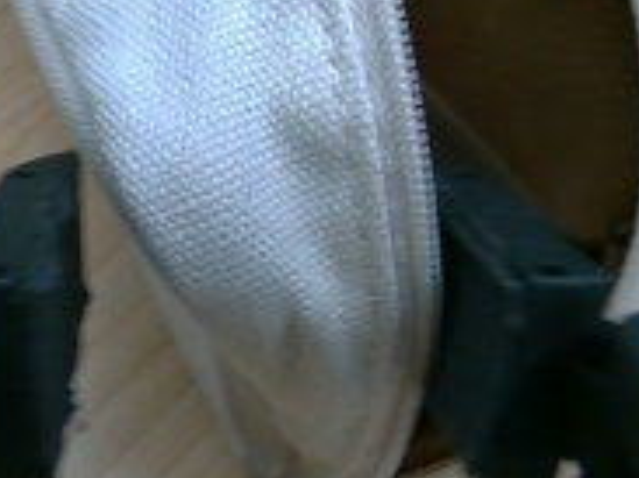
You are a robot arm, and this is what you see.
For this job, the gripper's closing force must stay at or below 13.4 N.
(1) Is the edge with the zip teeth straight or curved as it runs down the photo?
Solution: Curved, especially near the bottom.
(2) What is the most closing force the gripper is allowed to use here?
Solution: 13.4 N
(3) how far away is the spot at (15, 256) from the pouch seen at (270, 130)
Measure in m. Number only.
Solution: 0.030
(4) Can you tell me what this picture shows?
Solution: It is a close-up of a white woven fabric item with zip teeth along its edge, between dark gripper jaws, with a pale wood-like surface on the left and something brown on the right.
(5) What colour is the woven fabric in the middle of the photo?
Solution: The woven fabric is white.
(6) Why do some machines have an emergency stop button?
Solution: It lets someone halt the machine quickly if something becomes dangerous.
